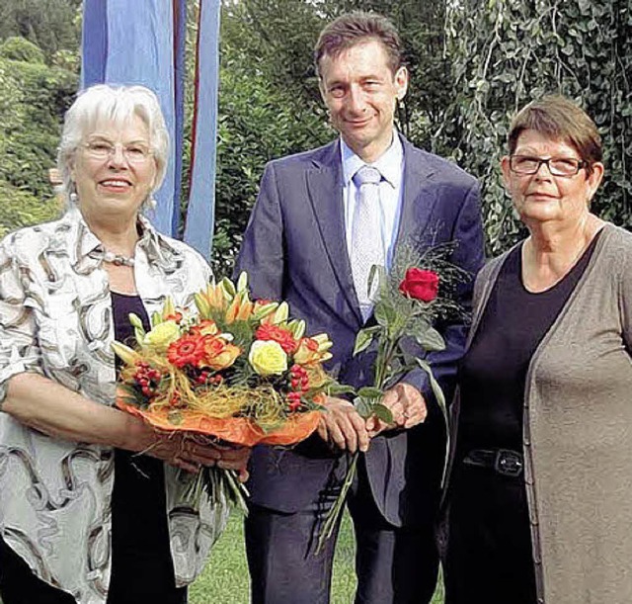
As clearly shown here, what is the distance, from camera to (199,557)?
2.52m

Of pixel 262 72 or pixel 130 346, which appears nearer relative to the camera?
pixel 130 346

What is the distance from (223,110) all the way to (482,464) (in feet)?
26.1

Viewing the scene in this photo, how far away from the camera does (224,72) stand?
12156mm

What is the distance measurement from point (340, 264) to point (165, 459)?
749mm

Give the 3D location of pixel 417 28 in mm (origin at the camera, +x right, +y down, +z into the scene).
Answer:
(1222, -3303, 12992)

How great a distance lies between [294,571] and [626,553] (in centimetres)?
86

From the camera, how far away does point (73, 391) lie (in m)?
2.31

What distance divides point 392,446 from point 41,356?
1.00 m

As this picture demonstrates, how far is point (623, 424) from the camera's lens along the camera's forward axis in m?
2.53

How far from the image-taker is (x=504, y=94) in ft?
19.6

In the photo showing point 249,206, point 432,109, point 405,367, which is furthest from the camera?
point 432,109

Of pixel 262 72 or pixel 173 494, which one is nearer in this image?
pixel 173 494

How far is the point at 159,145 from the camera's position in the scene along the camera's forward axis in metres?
2.53

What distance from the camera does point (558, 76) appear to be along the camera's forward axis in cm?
579

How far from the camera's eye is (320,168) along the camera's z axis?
9.59 ft

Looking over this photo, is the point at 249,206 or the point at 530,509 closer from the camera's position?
the point at 530,509

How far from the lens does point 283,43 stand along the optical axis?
523 inches

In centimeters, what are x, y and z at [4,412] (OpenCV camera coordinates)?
(-67, 24, 232)

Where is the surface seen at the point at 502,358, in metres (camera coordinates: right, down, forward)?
(0.46, 0.14, 2.64)

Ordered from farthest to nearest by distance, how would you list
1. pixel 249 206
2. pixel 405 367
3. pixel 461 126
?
pixel 249 206 > pixel 461 126 > pixel 405 367

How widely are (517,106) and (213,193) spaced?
2081mm

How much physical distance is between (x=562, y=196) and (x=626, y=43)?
3.44m
